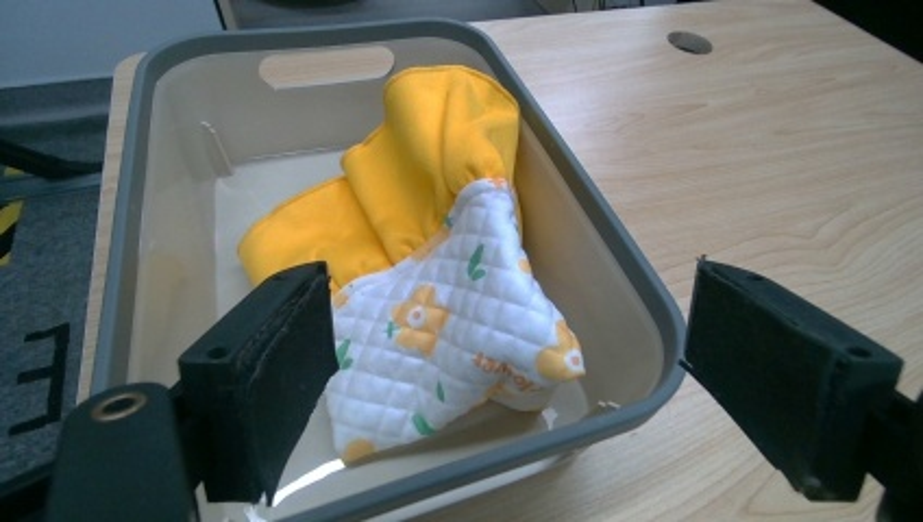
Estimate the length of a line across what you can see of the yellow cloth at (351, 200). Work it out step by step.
Physical size ≈ 16.3 cm
Edges: (248, 273), (505, 93)
Size in pixels = √((505 - 248)² + (273 - 93)²) = 314 px
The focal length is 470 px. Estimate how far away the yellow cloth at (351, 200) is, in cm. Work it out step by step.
Depth = focal length × physical size / size in pixels = 470 × 16.3 / 314 = 24.4 cm
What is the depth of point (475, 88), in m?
0.23
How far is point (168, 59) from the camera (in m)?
0.26
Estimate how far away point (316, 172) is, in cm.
32.5
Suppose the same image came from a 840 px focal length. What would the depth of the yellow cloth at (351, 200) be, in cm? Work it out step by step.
Depth = focal length × physical size / size in pixels = 840 × 16.3 / 314 = 43.6 cm
